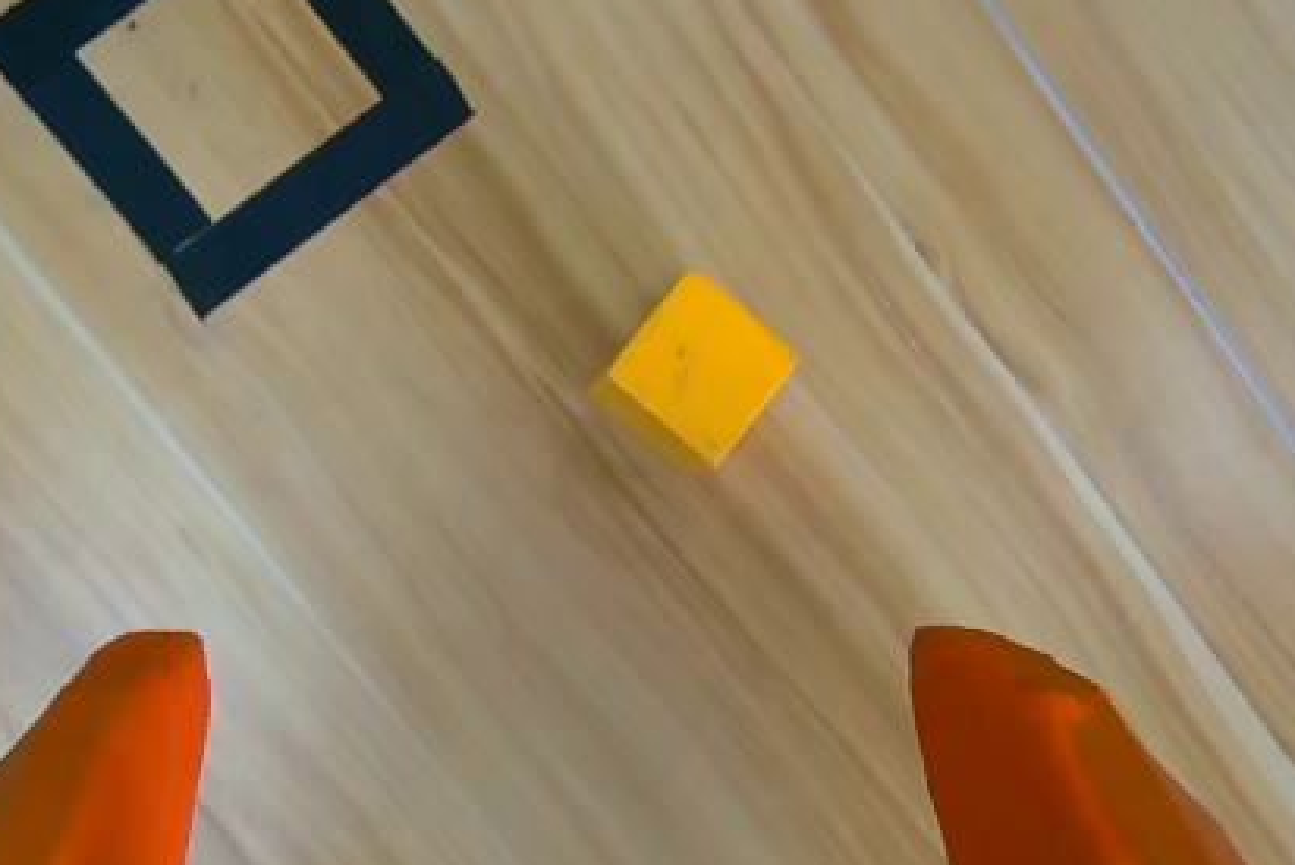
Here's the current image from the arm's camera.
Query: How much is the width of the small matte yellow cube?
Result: About 1.5 inches.
